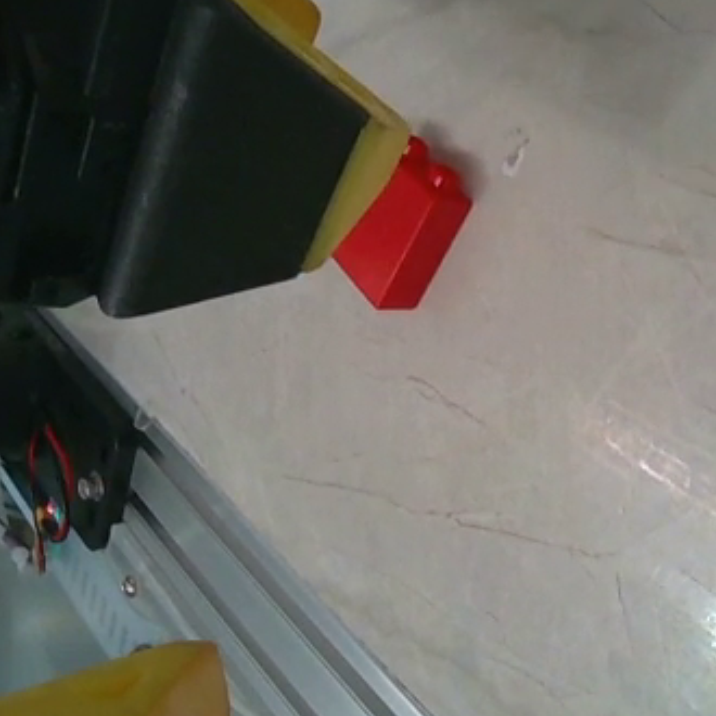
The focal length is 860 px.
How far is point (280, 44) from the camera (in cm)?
13.3
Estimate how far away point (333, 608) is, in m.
0.291
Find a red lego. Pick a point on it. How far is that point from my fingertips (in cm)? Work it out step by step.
Where the fingertips would meet: at (480, 686), depth ~ 9.3 cm
Red lego: at (393, 254), depth ~ 23.9 cm
Forward = object depth - fingertip depth = 23.9 - 9.3 = 14.6 cm
Right of the fingertips ~ -2.2 cm
Down from the fingertips ~ -6.6 cm
Distance = sqrt(forward**2 + right**2 + down**2) = sqrt(14.6**2 + (-2.2)**2 + (-6.6)**2) = 16.2 cm
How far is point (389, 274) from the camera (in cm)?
24.0
